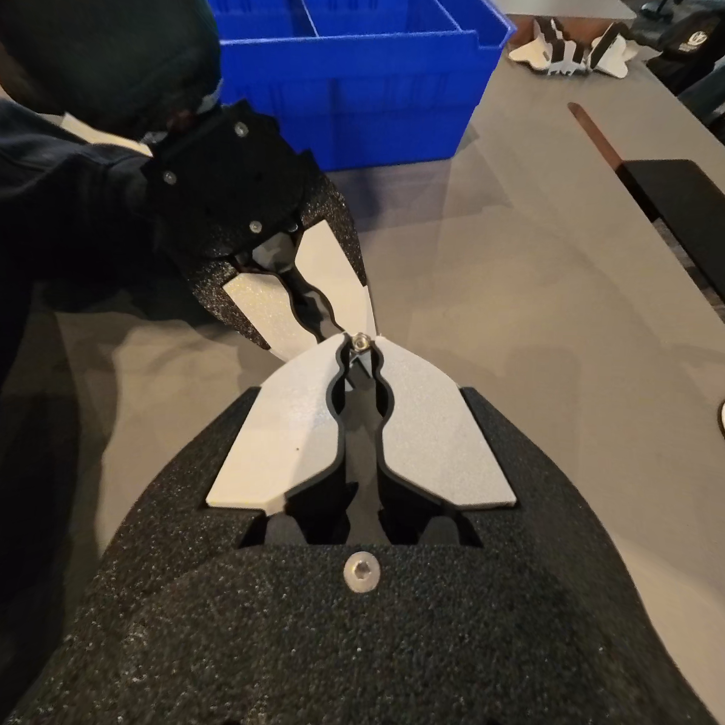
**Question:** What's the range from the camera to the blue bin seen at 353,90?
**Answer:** Estimated at 241mm.

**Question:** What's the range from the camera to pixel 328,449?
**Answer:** Estimated at 74mm.

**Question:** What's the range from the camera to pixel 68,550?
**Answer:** Estimated at 165mm.

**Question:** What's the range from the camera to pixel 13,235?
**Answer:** Estimated at 193mm.

